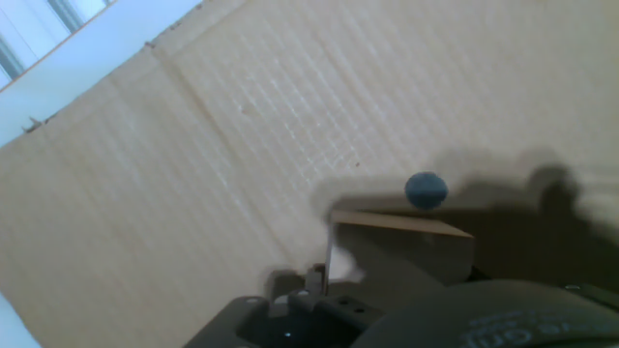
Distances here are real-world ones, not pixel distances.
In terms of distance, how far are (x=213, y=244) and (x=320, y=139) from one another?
0.279 feet

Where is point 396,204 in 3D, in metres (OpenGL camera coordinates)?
(0.046, -0.016, -0.248)

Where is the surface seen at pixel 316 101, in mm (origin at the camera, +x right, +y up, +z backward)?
(1, 42, -245)

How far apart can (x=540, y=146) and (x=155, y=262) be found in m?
0.225

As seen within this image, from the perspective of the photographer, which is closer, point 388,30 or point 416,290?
point 416,290

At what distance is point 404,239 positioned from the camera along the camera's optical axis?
18.0cm

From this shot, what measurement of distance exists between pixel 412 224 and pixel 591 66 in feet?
0.461

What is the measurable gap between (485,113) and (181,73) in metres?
0.171

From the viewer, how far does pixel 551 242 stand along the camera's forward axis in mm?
248

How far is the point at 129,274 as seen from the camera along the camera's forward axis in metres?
0.248

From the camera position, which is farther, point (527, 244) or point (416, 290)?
point (527, 244)

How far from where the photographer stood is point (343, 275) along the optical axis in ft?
0.588

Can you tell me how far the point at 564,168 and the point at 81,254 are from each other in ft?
0.901

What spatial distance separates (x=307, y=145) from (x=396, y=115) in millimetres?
53

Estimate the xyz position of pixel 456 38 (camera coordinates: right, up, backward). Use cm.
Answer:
(7.7, 7.6, -24.2)

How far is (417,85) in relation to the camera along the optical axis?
0.801ft

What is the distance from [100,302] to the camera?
0.248 metres

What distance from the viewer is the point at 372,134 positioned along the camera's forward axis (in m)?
0.246

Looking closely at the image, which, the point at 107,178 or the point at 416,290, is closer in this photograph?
the point at 416,290

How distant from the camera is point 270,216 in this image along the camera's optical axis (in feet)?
0.814

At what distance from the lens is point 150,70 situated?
24.6 centimetres
